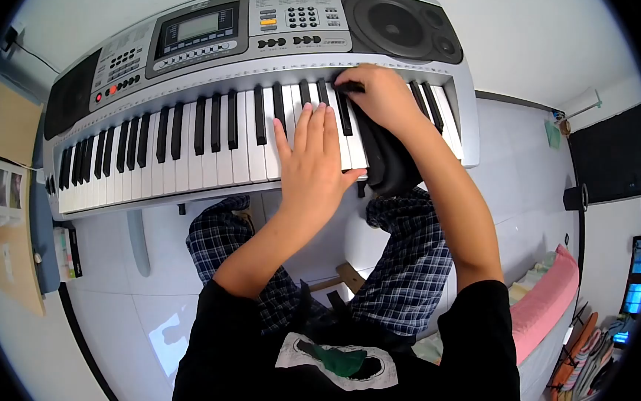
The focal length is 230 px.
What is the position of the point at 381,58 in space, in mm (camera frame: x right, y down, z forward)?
(95, -214, 288)

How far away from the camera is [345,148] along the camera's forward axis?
1.012 ft

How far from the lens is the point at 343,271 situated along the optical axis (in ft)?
2.794

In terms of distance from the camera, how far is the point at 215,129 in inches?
11.28

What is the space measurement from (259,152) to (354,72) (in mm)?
166

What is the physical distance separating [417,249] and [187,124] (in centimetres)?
50.9

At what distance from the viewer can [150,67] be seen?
241 millimetres

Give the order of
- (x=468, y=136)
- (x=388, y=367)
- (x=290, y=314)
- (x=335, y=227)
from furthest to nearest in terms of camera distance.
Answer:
(x=335, y=227), (x=290, y=314), (x=468, y=136), (x=388, y=367)

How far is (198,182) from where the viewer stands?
284 millimetres

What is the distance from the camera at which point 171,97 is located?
0.916 ft

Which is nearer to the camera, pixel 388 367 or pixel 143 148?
pixel 388 367

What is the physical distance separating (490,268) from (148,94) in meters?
0.551

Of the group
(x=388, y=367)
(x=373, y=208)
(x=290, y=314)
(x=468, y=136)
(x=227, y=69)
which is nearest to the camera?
(x=388, y=367)

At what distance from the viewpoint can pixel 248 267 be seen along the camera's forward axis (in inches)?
11.64

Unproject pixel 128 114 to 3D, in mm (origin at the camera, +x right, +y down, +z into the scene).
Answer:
(-334, -147, 269)

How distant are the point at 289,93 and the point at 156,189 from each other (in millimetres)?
249

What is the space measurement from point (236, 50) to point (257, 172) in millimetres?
184

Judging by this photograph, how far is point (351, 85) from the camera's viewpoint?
27.3cm

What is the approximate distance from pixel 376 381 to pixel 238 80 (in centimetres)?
46.2

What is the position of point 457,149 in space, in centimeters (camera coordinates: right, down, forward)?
(23.6, -8.5, 33.5)

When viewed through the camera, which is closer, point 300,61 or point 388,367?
point 388,367

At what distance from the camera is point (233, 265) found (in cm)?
30.6

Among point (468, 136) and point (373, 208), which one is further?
point (373, 208)
